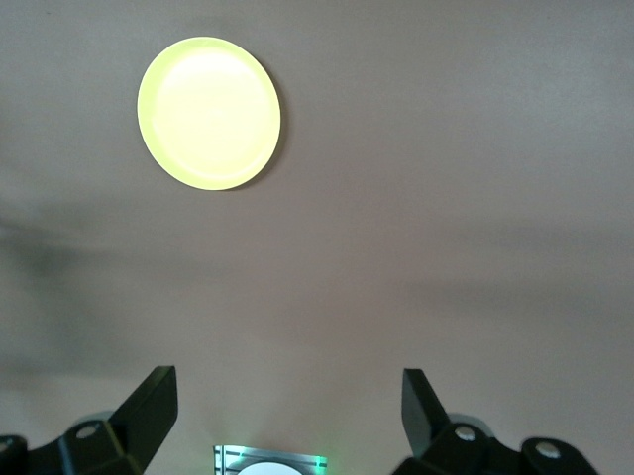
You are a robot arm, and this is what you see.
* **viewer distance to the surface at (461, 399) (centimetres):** 58.7
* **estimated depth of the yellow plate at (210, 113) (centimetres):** 49.4
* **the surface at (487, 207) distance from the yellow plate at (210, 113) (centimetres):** 38.2
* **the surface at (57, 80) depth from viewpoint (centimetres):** 50.0
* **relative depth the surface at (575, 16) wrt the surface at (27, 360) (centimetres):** -20.0
